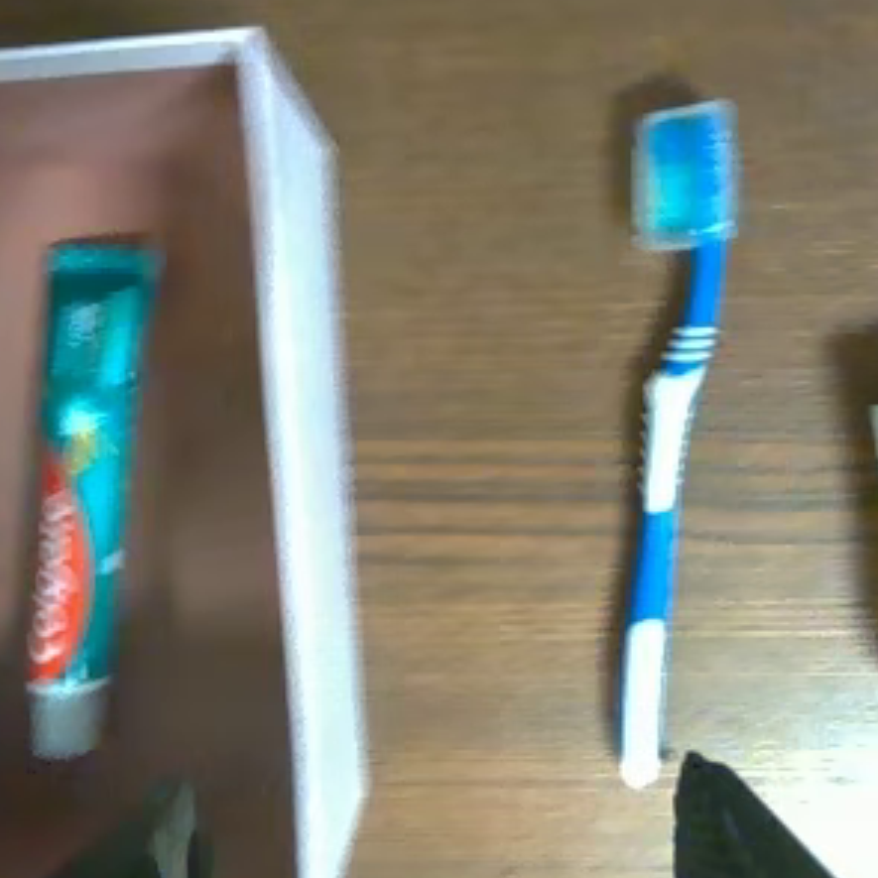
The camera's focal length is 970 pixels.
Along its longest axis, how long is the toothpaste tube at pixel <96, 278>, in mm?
145 millimetres
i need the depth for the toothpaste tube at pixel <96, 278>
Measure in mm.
273 millimetres
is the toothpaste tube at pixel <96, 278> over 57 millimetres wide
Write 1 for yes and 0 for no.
0
